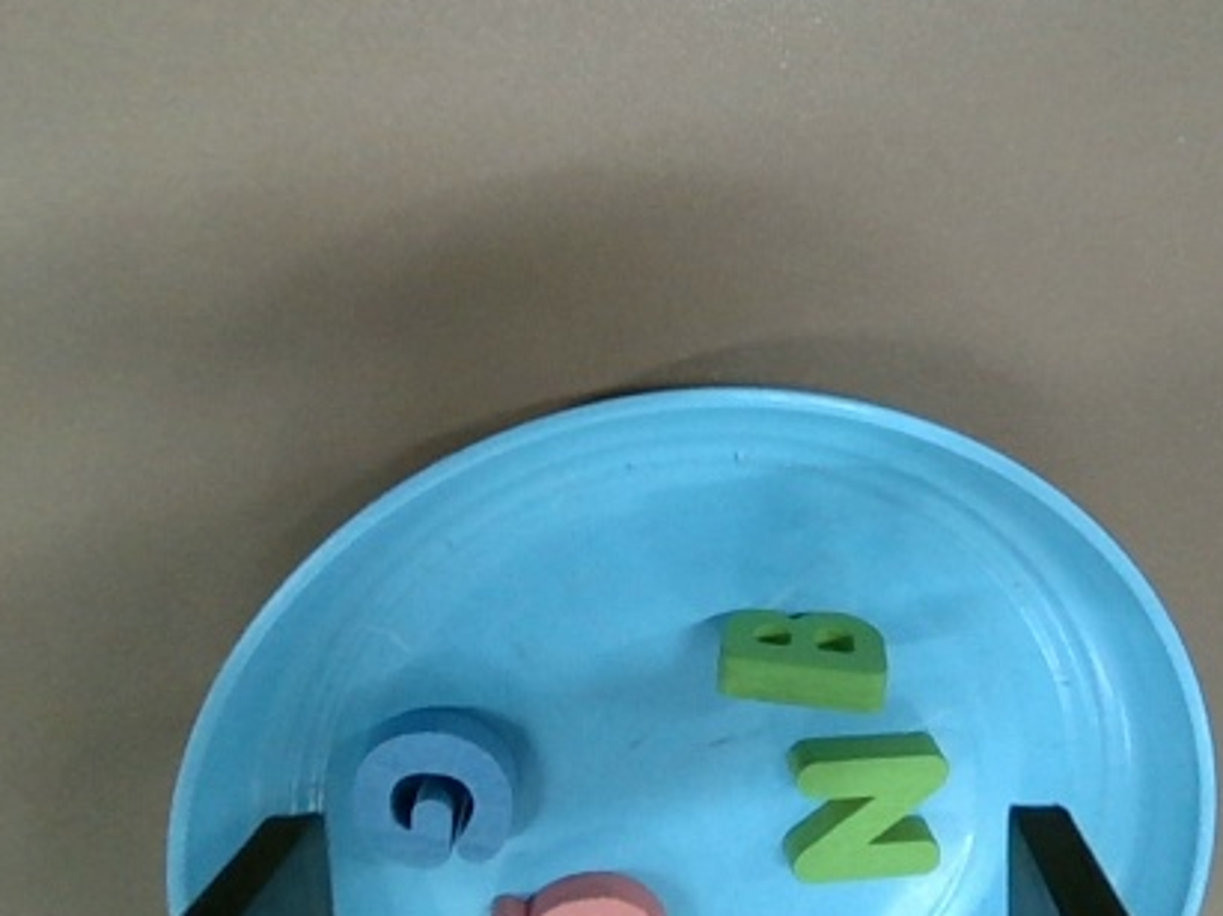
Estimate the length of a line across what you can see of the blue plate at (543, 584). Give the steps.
Real span: about 18.6 cm
Opposite edges: (188, 755), (1209, 755)
Span in the image = 1209 - 188 = 1021 px
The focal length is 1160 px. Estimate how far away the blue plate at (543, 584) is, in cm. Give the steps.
Distance = focal length * real span / span in the image = 1160 * 18.6 / 1021 = 21.1 cm
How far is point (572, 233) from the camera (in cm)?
20.5
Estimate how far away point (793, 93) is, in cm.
20.2
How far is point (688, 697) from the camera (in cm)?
22.8
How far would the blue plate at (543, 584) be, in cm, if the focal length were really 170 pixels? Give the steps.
Distance = focal length * real span / span in the image = 170 * 18.6 / 1021 = 3.1 cm
